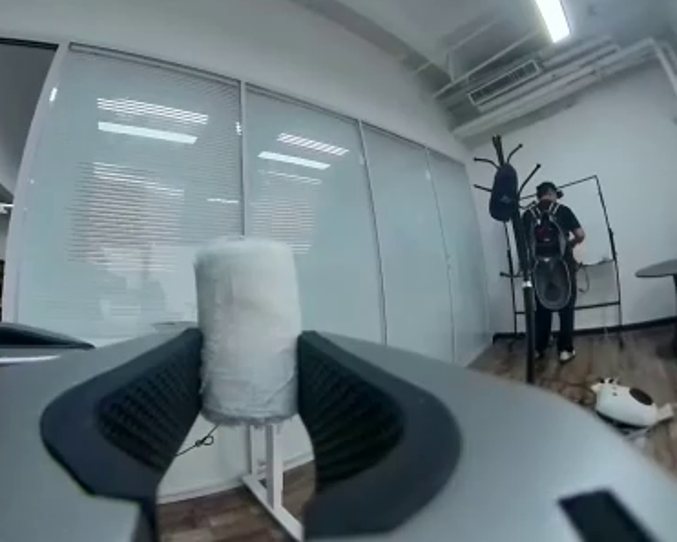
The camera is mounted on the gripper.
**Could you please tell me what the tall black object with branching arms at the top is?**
A coat rack.

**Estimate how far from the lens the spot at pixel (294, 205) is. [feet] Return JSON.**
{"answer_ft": 5.3}

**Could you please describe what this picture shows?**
A gripper holds a white, fabric-like roll in an office-like room with glass partitions, while a person stands near a coat rack and a whiteboard in the background.

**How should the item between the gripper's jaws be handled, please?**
Grip it gently by its sides, without crushing it.

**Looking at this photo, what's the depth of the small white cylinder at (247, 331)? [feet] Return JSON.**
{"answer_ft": 0.4}

